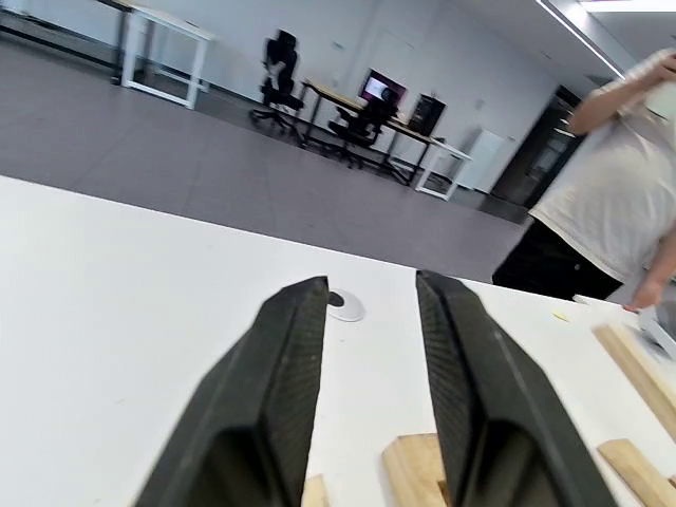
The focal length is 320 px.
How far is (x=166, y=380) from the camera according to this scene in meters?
0.237

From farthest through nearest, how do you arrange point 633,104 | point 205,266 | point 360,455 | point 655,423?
point 633,104 → point 655,423 → point 205,266 → point 360,455

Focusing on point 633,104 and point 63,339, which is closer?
point 63,339

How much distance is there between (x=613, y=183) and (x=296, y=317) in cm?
123.0

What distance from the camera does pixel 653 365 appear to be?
1.963 ft

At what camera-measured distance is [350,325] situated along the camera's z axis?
38.3cm

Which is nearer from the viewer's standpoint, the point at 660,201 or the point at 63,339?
the point at 63,339

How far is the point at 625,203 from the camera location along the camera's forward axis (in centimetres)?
96.8

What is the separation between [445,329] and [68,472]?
22.5 centimetres

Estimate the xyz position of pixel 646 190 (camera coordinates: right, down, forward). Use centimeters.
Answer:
(85.6, -23.3, 94.3)

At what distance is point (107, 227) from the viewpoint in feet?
1.119

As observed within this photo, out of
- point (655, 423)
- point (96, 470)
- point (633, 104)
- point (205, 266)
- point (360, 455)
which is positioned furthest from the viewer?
point (633, 104)

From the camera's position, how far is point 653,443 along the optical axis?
0.441 metres

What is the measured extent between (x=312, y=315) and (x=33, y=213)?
1.277 ft

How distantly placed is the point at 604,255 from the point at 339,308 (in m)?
1.022

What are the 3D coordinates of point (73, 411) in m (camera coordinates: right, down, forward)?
(-0.174, 0.087, 0.195)

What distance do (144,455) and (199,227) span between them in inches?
11.37

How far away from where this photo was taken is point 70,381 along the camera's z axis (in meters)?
0.208

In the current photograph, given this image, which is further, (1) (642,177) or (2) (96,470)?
(1) (642,177)

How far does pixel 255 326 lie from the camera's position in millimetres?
68

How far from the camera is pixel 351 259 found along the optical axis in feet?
1.713

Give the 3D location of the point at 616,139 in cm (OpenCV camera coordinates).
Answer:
(79.0, -39.6, 97.5)

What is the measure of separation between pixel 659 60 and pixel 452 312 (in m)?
1.280
